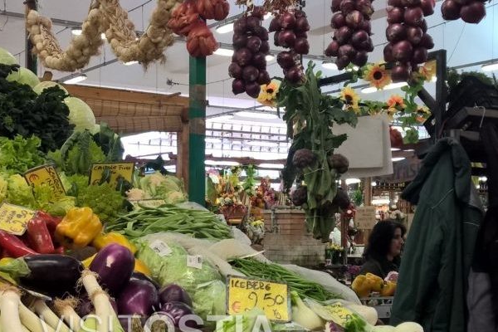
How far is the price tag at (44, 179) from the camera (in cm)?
295.3
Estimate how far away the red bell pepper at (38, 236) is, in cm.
241.4
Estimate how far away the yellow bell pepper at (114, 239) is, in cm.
255.1
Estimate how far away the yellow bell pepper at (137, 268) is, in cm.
239.1
